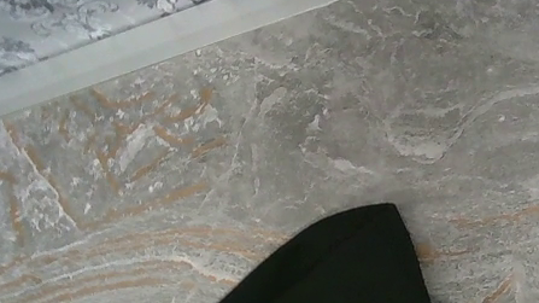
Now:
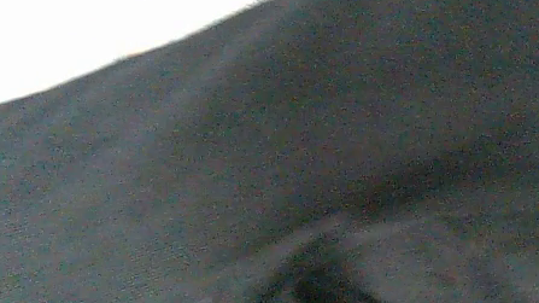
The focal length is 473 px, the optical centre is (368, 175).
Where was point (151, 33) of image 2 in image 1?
out of view
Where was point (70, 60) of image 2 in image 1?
out of view
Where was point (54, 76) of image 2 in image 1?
out of view
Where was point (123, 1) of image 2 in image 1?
out of view
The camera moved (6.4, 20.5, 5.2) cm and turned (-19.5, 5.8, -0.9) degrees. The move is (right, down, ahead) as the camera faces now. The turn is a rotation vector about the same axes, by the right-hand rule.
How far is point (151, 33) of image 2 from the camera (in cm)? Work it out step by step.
Match in image 1: out of view, so can't triangulate
Depth ≈ 13.2 cm
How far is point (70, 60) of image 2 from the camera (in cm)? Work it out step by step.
Match in image 1: out of view, so can't triangulate
Depth ≈ 13.5 cm
